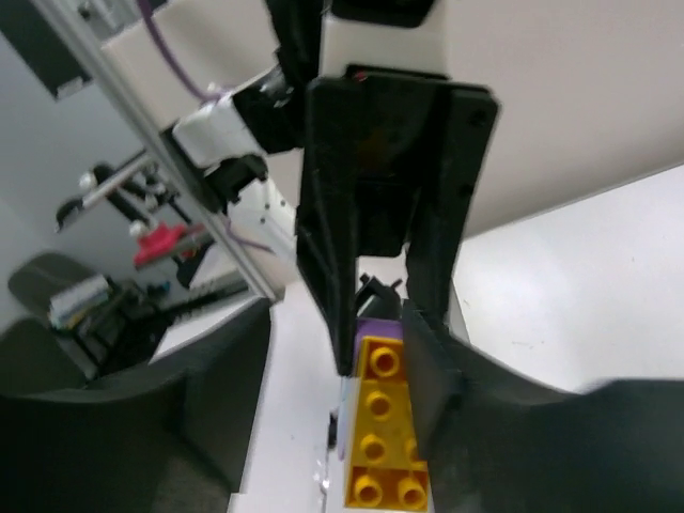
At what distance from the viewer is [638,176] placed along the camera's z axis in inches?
29.35

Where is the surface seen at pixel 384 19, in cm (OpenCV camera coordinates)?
(1.4, -10.0, 17.8)

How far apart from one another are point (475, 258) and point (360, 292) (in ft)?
0.935

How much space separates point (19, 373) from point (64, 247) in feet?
3.654

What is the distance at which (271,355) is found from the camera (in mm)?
760

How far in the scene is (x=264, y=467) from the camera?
1.897ft

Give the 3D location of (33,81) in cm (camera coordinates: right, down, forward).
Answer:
(-152.6, -82.5, 199.2)

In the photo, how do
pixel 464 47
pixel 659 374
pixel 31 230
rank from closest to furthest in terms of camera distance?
pixel 659 374 < pixel 464 47 < pixel 31 230

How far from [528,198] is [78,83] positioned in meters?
0.889

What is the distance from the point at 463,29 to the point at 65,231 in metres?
2.589

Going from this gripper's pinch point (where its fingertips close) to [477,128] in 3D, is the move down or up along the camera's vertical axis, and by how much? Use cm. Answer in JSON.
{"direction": "up", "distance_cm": 7.3}

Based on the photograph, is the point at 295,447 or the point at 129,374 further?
the point at 295,447

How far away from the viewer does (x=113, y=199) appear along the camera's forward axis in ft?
4.418

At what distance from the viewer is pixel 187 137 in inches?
18.21

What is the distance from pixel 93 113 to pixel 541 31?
215.4cm

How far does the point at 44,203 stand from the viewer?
7.664 ft

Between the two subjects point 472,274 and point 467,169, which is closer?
point 467,169

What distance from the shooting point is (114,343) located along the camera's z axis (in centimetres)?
259.3

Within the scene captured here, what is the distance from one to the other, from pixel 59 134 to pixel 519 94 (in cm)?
230.7

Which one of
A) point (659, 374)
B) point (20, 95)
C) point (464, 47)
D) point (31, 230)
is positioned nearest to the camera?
point (659, 374)

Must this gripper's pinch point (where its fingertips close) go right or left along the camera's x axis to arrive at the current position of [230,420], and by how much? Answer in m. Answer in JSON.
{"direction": "left", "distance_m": 0.021}

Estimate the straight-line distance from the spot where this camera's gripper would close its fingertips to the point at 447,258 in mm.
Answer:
64

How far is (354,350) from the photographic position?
17.6cm

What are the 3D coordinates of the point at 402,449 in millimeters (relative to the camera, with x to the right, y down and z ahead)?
(18, 71, 151)

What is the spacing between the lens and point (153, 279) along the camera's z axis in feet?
8.640

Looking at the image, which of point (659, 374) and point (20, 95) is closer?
point (659, 374)

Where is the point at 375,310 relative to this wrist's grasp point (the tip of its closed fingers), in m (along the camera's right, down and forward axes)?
(0.036, 0.052, 0.378)
